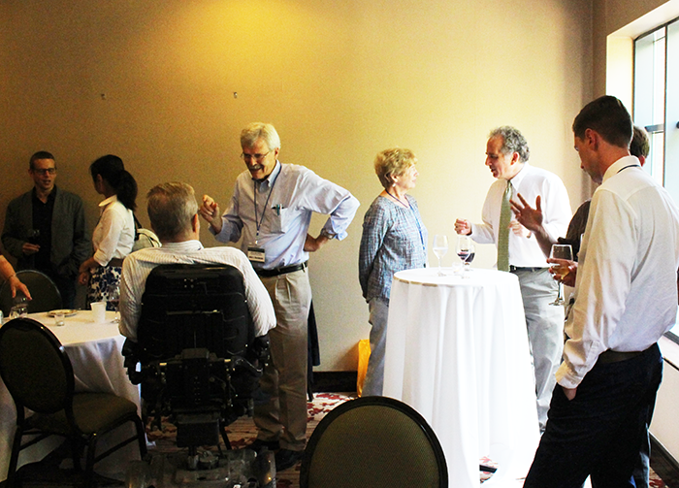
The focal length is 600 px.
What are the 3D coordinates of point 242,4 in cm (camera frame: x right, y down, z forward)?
(-74, -184, 460)

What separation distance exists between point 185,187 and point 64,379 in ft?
3.58

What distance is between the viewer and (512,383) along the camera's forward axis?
9.43ft

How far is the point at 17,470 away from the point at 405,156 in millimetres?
2813

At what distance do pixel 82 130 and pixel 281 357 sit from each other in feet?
8.61

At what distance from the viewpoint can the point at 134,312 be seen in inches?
94.5

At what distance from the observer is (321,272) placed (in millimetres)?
4738

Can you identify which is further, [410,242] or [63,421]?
[410,242]

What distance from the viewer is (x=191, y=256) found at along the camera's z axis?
2410 millimetres

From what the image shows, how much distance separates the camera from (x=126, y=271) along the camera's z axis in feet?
7.80

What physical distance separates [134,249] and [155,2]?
6.49 feet

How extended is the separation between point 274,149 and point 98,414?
1657 millimetres

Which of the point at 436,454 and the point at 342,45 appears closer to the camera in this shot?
the point at 436,454

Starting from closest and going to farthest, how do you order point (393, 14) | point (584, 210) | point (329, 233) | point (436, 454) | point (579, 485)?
point (436, 454)
point (579, 485)
point (584, 210)
point (329, 233)
point (393, 14)

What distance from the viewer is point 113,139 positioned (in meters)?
4.67

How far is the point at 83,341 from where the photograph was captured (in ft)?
9.84

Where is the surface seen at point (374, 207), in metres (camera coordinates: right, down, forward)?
(0.22, -0.23, 3.77)

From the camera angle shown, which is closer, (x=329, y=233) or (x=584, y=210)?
(x=584, y=210)

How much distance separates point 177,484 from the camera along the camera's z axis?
7.85 ft

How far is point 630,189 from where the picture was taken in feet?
5.69

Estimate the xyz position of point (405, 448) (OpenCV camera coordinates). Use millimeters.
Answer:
(173, 534, 1561)

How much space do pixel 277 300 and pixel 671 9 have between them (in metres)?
2.82

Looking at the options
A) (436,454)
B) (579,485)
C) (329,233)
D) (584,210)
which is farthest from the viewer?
(329,233)
